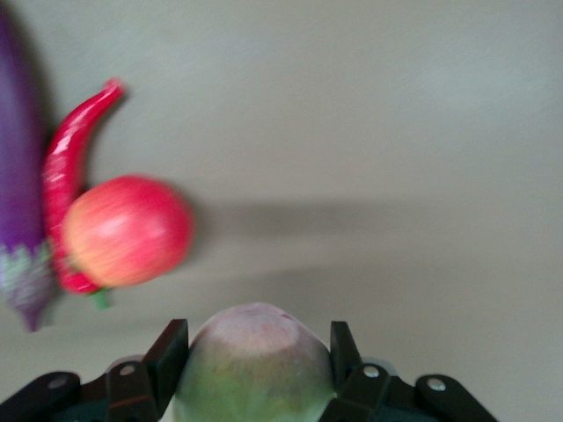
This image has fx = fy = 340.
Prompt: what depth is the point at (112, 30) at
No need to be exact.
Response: 24cm

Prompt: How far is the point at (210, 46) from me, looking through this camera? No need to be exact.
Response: 26cm

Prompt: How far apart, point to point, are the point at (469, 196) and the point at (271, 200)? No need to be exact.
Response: 19cm

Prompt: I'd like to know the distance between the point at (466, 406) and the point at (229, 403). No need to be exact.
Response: 9cm

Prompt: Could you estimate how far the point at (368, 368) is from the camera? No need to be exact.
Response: 11cm

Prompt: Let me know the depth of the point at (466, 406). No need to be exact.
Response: 9cm

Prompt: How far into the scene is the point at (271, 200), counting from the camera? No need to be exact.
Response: 29cm

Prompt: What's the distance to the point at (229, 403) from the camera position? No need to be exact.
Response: 14cm

